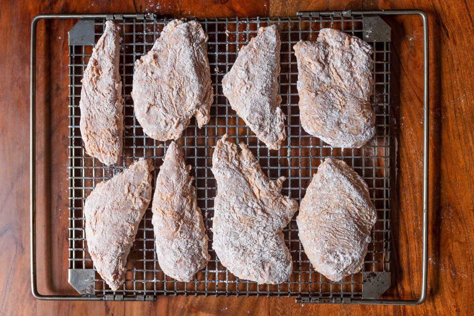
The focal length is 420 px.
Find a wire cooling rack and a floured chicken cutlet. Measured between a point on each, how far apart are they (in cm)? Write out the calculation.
Wire cooling rack: pixel (202, 150), depth ≈ 42.8 cm
Floured chicken cutlet: pixel (250, 216), depth ≈ 40.9 cm
Difference across the image ≈ 8.1 cm
Depth difference = 42.8 - 40.9 = 1.9 cm
Distance = sqrt(difference across the image^2 + depth difference^2) = sqrt(8.1^2 + 1.9^2) = 8.3 cm
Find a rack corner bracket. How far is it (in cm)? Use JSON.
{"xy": [375, 284], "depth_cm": 42.0}
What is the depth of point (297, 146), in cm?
42.1
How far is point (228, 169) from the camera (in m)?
0.41
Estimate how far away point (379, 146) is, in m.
0.42
